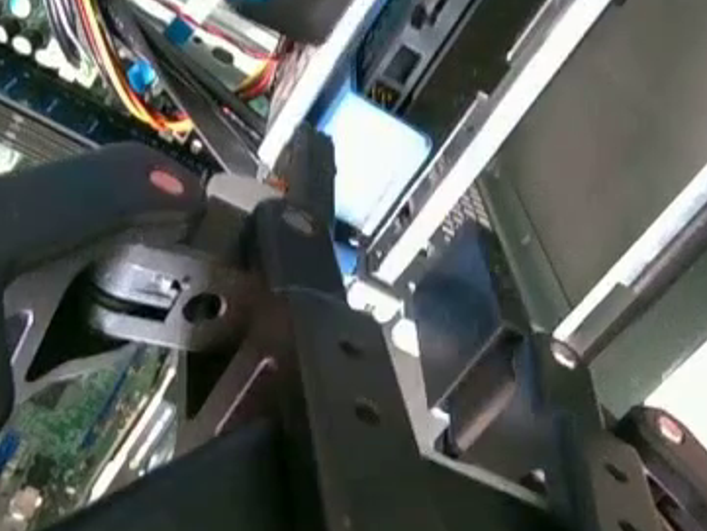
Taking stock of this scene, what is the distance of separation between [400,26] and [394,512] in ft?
0.378

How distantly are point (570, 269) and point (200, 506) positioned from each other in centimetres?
18.0

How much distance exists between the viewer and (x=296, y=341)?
89 mm

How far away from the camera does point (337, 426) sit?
0.080 metres

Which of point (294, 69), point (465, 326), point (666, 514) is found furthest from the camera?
point (294, 69)

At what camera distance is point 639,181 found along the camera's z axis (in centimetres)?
21.9

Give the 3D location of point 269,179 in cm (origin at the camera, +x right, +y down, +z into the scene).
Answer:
(-2.0, -2.0, 17.9)

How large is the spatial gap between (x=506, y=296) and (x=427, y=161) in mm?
49

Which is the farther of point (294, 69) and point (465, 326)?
point (294, 69)

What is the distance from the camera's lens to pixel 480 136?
0.558 ft

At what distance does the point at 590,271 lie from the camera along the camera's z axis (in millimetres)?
222

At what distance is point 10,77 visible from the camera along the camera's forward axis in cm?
28.1

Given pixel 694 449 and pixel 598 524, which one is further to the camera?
pixel 694 449

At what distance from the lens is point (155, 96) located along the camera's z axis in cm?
27.4

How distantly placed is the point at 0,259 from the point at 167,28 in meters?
0.190

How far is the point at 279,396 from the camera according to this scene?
0.089 meters

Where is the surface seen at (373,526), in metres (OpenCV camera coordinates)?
(0.002, 0.024, 0.070)

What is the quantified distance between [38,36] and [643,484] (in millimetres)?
265

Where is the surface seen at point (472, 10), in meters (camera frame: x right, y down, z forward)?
(0.024, -0.052, 0.158)

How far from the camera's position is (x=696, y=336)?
0.173m

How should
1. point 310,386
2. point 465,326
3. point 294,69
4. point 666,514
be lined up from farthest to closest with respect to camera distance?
point 294,69, point 465,326, point 666,514, point 310,386

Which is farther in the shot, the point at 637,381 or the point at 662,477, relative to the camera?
the point at 637,381
